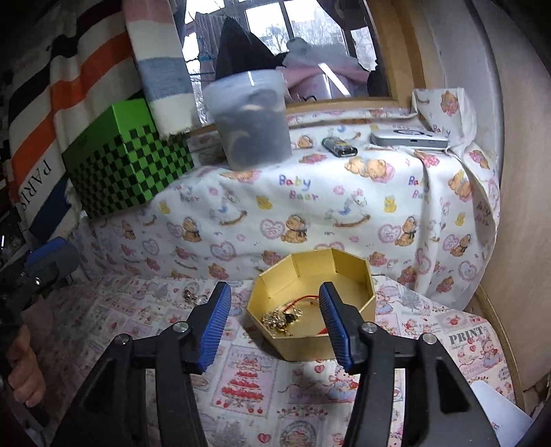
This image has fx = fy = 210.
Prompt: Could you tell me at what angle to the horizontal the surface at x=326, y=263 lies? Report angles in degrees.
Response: 88°

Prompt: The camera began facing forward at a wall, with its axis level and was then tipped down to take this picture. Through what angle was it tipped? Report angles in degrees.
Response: 27°

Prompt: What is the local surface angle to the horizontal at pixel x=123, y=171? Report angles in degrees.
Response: 86°

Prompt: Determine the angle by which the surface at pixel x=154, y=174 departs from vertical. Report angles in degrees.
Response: 0°

